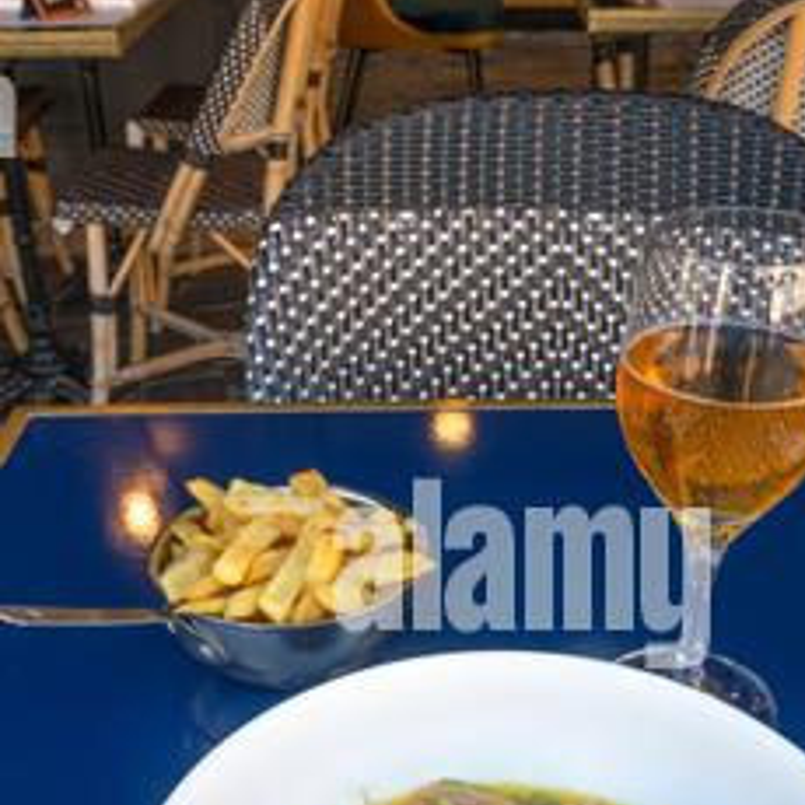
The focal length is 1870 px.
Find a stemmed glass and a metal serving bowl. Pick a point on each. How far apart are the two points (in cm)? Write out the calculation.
Stemmed glass: at (729, 397), depth ≈ 65.2 cm
Metal serving bowl: at (278, 642), depth ≈ 65.6 cm
Offset across the image ≈ 18.0 cm
Depth offset = 65.6 - 65.2 = 0.4 cm
Total distance = sqrt(offset across the image^2 + depth offset^2) = sqrt(18.0^2 + 0.4^2) = 18.0 cm
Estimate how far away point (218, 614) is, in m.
0.663
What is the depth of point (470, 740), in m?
0.607
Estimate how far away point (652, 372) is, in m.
0.660
